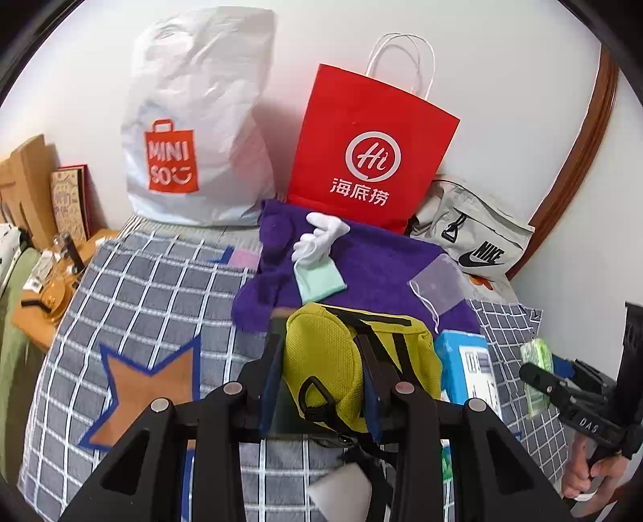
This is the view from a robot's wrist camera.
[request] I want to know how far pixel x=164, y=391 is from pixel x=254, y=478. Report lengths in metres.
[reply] The distance is about 0.122 m.
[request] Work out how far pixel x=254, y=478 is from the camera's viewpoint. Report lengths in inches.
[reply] Its depth is about 6.6 in.
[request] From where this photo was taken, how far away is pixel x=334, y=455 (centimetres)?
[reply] Maybe 20.3 cm.
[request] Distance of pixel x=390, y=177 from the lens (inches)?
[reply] Somewhere near 14.1 in.
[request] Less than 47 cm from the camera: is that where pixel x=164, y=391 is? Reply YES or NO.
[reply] YES
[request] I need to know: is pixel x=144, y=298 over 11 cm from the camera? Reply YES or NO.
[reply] YES
